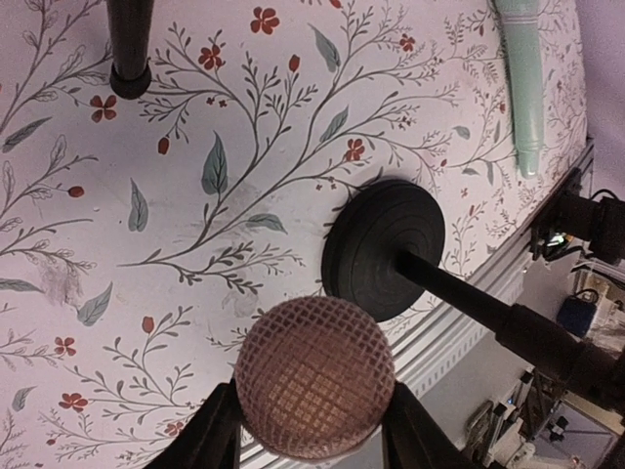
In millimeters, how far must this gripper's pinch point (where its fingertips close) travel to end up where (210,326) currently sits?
116

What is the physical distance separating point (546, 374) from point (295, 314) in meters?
0.142

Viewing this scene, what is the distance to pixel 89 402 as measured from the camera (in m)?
0.163

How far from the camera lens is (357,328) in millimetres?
78

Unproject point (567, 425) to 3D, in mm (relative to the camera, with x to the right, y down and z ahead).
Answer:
(2582, 1951, 2233)

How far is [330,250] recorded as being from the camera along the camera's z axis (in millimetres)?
213

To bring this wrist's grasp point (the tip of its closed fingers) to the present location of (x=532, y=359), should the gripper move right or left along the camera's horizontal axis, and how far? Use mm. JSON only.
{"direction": "right", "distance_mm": 112}

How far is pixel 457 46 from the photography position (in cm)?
22.3

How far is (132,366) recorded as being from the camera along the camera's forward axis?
0.173 meters

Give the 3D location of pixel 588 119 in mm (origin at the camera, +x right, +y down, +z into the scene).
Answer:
(526, -209, 453)

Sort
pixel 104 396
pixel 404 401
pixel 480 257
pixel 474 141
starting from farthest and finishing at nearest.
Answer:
pixel 480 257, pixel 474 141, pixel 104 396, pixel 404 401

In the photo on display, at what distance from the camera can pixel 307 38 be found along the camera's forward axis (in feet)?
0.545

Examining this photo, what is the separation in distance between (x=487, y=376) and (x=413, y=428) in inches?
21.56

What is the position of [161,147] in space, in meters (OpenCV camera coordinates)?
(-0.073, -0.041, 0.149)

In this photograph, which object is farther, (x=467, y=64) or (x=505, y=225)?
(x=505, y=225)

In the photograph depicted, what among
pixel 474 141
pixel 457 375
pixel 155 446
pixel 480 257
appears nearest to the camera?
pixel 155 446

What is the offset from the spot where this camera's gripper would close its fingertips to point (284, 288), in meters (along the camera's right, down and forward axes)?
(-0.016, -0.014, 0.118)

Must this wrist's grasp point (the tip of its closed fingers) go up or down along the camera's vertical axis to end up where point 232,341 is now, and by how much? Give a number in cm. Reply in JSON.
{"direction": "down", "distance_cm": 2.0}

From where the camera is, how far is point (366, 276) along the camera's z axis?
0.219 m

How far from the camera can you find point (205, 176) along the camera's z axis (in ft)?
0.541

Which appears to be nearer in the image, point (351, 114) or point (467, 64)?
point (351, 114)

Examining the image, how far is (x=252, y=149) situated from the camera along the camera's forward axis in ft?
0.567

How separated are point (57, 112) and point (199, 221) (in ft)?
0.307

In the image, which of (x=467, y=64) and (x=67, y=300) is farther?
(x=467, y=64)

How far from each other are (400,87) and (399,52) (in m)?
0.025

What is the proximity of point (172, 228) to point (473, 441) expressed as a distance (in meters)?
0.768

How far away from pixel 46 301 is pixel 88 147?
0.281 feet
